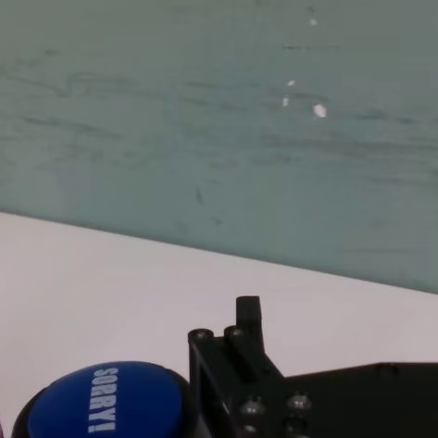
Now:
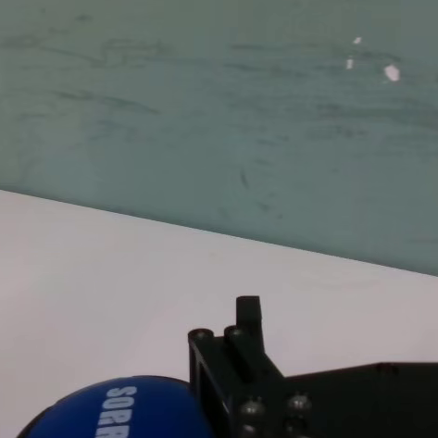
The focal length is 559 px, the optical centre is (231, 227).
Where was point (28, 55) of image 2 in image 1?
out of view
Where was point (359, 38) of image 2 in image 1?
[293, 81]
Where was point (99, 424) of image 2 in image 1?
[89, 398]
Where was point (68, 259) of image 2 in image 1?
[39, 271]
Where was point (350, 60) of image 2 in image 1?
[286, 99]
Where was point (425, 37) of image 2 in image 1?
[346, 82]
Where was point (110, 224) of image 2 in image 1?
[75, 238]
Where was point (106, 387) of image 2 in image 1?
[93, 369]
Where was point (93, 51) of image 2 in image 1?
[59, 82]
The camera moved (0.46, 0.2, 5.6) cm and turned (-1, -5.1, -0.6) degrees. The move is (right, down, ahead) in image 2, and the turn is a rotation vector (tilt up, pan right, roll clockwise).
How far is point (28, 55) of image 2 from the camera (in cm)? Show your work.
In image 1: out of view, so can't triangulate
Depth by eye ≈ 49.1 cm
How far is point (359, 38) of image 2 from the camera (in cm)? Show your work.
In image 1: (293, 81)
Lens distortion: small
With the camera's turn undone = (293, 81) rotated by (1, 5.1, 0.6) degrees = (346, 69)
Parallax in y = 69 − 38 = 31 px
Pixels from centre = 69 − 227 = -158 px
Depth = (focal length × move down − pixels from centre × move ahead) ÷ parallax = (559 × 0.2 − (-158) × 5.6) ÷ 31 = (111.8 − (-884.8)) ÷ 31 = 996.6 ÷ 31 = 32.1 cm
